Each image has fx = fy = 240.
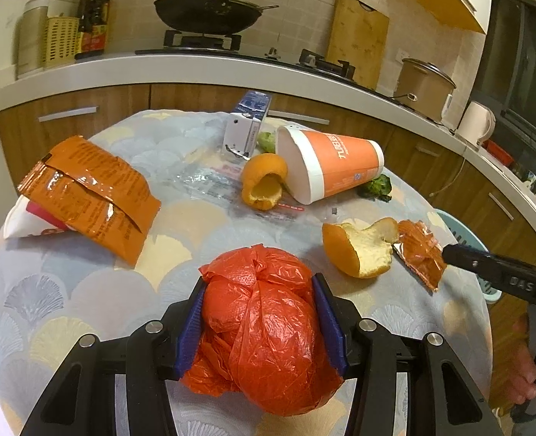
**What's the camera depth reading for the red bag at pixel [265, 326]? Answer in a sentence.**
The picture puts the red bag at pixel [265, 326] at a depth of 8.6 cm.

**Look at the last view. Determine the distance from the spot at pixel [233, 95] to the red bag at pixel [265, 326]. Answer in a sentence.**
The real-world distance between the spot at pixel [233, 95] and the red bag at pixel [265, 326] is approximately 41.7 cm.

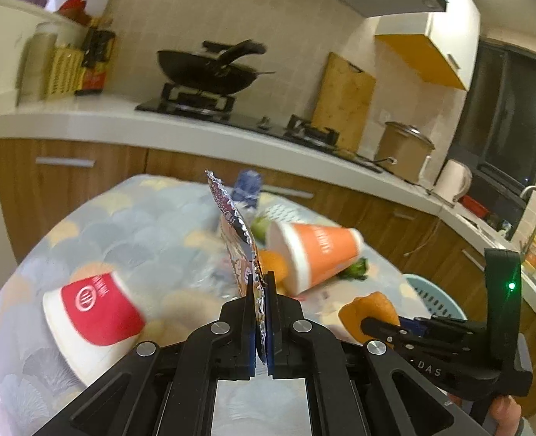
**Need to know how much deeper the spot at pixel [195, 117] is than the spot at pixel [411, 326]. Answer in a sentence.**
Along the optical axis, the spot at pixel [195, 117] is offset behind the spot at pixel [411, 326] by 28.5 cm.

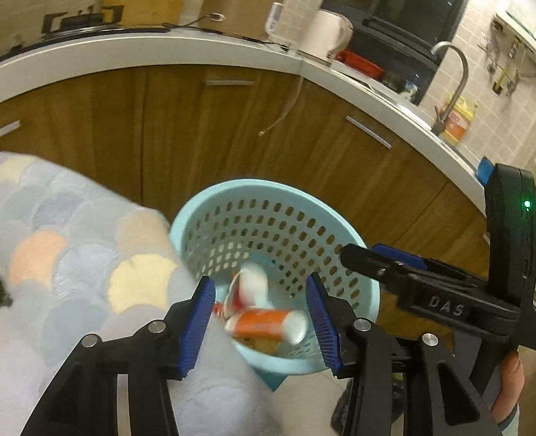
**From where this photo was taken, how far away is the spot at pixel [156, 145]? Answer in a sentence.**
The spot at pixel [156, 145] has a depth from the camera of 43.3 cm.

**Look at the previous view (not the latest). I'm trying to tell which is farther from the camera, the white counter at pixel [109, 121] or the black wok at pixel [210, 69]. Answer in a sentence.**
Out of the white counter at pixel [109, 121] and the black wok at pixel [210, 69], the one further from the camera is the black wok.

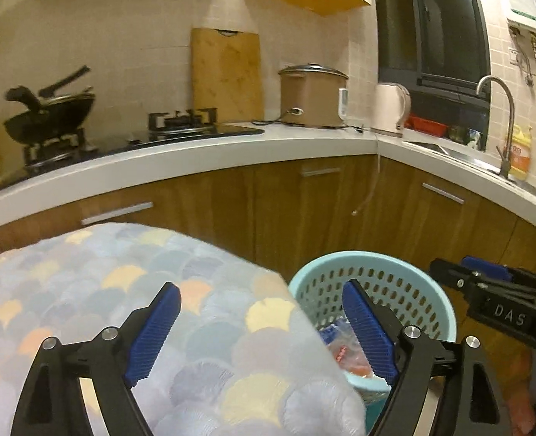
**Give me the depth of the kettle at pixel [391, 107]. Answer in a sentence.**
The distance between the lens and the kettle at pixel [391, 107] is 83.7 cm.

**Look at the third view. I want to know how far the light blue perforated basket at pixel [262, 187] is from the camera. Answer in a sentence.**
The camera sees the light blue perforated basket at pixel [262, 187] at a depth of 34.9 cm.

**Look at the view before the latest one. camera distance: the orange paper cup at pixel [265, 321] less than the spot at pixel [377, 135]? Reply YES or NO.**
YES

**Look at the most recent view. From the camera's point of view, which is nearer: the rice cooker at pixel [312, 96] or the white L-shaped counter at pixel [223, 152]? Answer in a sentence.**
In the depth comparison of the rice cooker at pixel [312, 96] and the white L-shaped counter at pixel [223, 152], the closer one is the white L-shaped counter.

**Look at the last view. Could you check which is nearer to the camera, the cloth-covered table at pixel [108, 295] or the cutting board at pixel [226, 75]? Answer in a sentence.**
Between the cloth-covered table at pixel [108, 295] and the cutting board at pixel [226, 75], the lens is nearest to the cloth-covered table.

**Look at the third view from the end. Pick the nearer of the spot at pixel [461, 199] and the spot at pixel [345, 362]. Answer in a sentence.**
Of the spot at pixel [461, 199] and the spot at pixel [345, 362], the one in front from the camera's view is the spot at pixel [345, 362].

